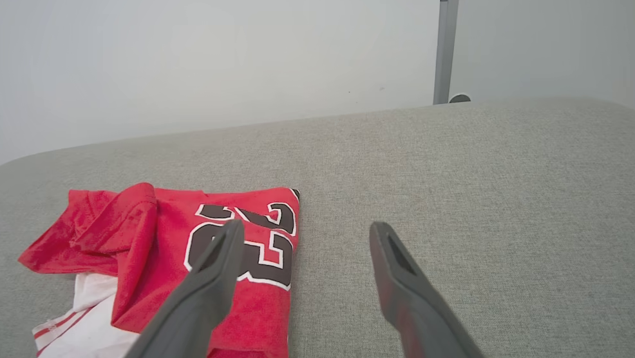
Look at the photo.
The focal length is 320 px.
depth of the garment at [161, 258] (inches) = 8.8
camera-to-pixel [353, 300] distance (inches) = 9.2
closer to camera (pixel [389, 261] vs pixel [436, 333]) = pixel [436, 333]
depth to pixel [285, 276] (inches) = 8.7
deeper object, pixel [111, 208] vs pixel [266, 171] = pixel [266, 171]
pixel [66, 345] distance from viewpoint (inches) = 8.8
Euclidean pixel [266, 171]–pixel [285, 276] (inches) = 6.5
